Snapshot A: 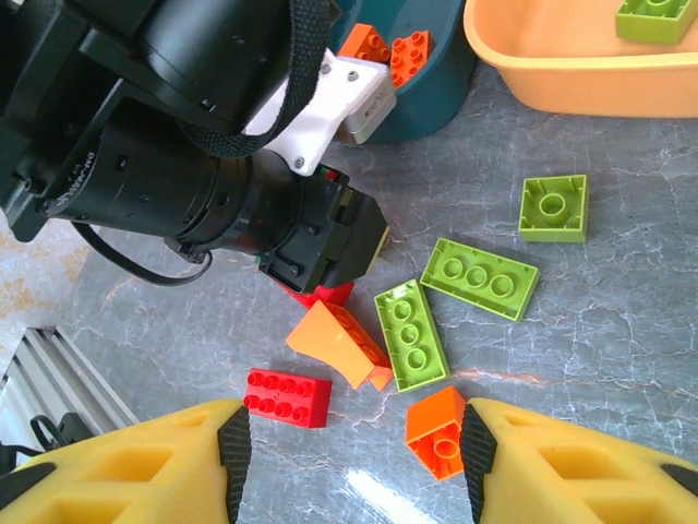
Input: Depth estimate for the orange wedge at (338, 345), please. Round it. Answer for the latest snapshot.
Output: 10 inches
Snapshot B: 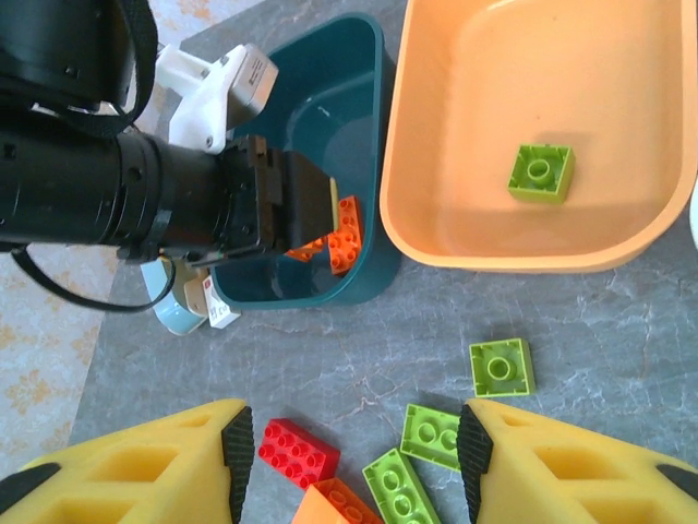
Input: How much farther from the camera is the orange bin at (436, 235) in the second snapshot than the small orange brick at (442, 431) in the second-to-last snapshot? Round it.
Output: 3 inches
